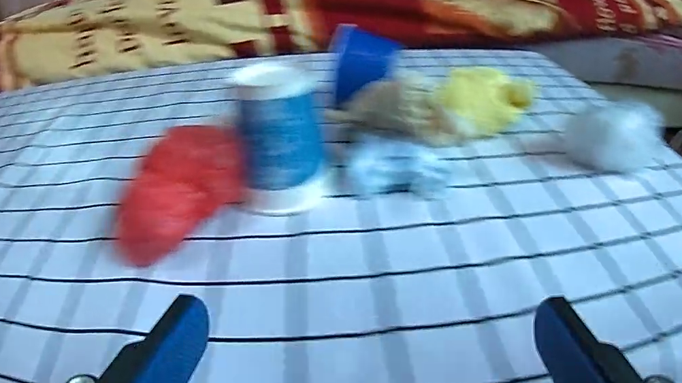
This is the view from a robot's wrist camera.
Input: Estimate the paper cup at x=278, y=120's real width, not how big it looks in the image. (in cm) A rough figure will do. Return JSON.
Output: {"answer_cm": 5}
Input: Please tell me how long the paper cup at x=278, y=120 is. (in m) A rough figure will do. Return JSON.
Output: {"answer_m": 0.10}
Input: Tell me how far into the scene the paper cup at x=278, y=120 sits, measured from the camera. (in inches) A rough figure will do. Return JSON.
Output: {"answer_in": 9}
